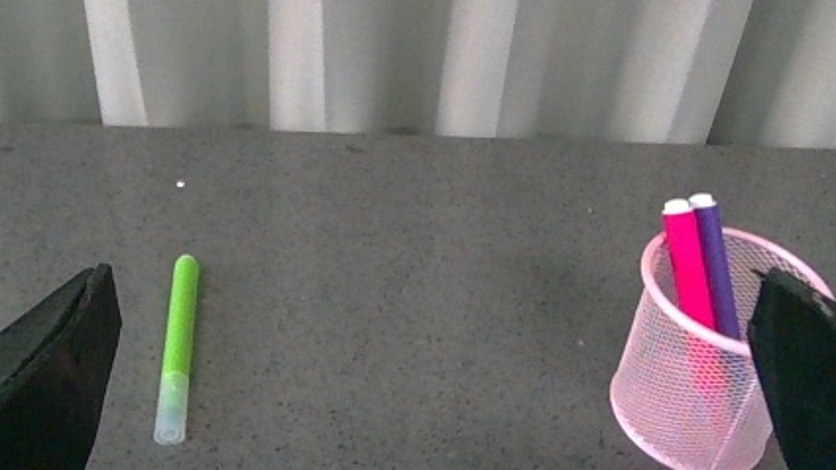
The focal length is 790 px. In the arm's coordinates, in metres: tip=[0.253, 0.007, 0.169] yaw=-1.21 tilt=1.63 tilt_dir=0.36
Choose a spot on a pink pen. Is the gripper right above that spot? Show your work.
Pink pen: at (689, 264)
Going straight down, the gripper lands: below the picture
Error right in the picture ≈ 0.159 m
Error up in the picture ≈ 0.228 m
Picture right, in the arm's axes = (cos(yaw), sin(yaw)) = (cos(-1.21), sin(-1.21)) = (0.353, -0.936)
Picture up, in the arm's axes = (-sin(yaw), cos(yaw)) = (0.936, 0.353)
Move = error right * picture right + error up * picture up = 0.159 * (0.353, -0.936) + 0.228 * (0.936, 0.353) = (0.270, -0.068) m
Goal = tip + move = (0.253, 0.007) + (0.270, -0.068) = (0.523, -0.061) m
Length of the move = sqrt(0.270^2 + (-0.068)^2) = 0.278 m
Lined up (within 0.02 m)? 0.278 >= 0.02, so no
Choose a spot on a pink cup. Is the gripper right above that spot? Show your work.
Pink cup: at (701, 370)
Going straight down, the gripper lands: below the picture
Error right in the picture ≈ 0.158 m
Error up in the picture ≈ 0.193 m
Picture right, in the arm's axes = (cos(yaw), sin(yaw)) = (cos(-1.21), sin(-1.21)) = (0.353, -0.936)
Picture up, in the arm's axes = (-sin(yaw), cos(yaw)) = (0.936, 0.353)
Move = error right * picture right + error up * picture up = 0.158 * (0.353, -0.936) + 0.193 * (0.936, 0.353) = (0.236, -0.080) m
Goal = tip + move = (0.253, 0.007) + (0.236, -0.080) = (0.489, -0.073) m
Length of the move = sqrt(0.236^2 + (-0.080)^2) = 0.249 m
Lined up (within 0.02 m)? 0.249 >= 0.02, so no
